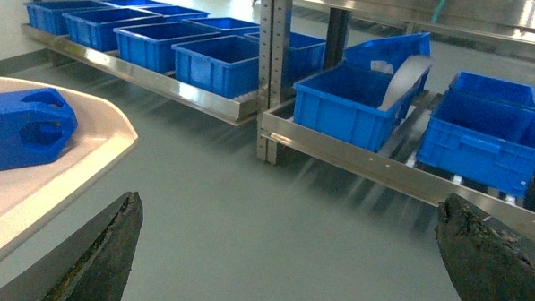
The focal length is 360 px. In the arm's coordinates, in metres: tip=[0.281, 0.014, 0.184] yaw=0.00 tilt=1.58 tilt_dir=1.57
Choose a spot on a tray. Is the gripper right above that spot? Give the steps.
Tray: pixel (41, 197)
Spot straight below the gripper: below the picture
Offset right in the picture ≈ -0.149 m
Offset up in the picture ≈ 0.100 m
Picture right, in the arm's axes = (cos(yaw), sin(yaw)) = (cos(0.00), sin(0.00)) = (1.000, 0.000)
Picture up, in the arm's axes = (-sin(yaw), cos(yaw)) = (0.000, 1.000)
Move = offset right × picture right + offset up × picture up = -0.149 × (1.000, 0.000) + 0.100 × (0.000, 1.000) = (-0.149, 0.100) m
Goal = tip + move = (0.281, 0.014) + (-0.149, 0.100) = (0.132, 0.114) m
Length of the move = √((-0.149)² + 0.100²) = 0.179 m
Lined up (within 0.02 m)? 0.179 ≥ 0.02, so no
